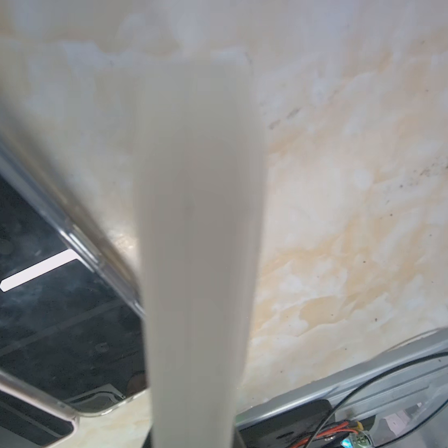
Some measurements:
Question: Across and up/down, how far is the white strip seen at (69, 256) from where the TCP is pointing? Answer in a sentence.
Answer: Shift it 4.9 centimetres to the left and 4.0 centimetres up.

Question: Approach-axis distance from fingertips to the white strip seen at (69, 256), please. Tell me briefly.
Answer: 3.1 centimetres along the approach axis.

